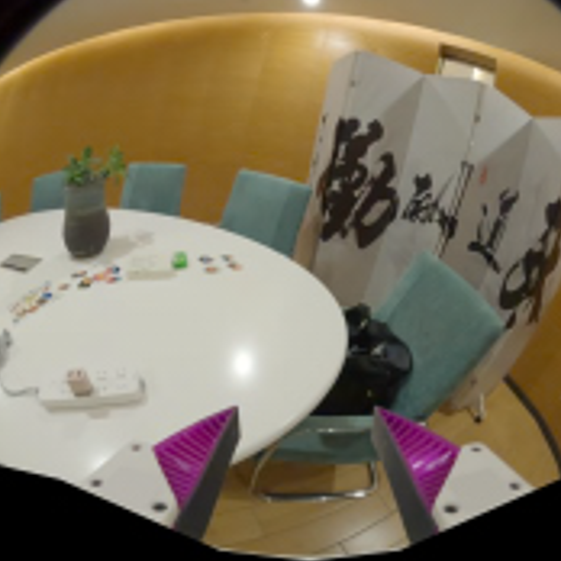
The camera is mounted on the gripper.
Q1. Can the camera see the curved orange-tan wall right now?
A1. yes

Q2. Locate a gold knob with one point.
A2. not in frame

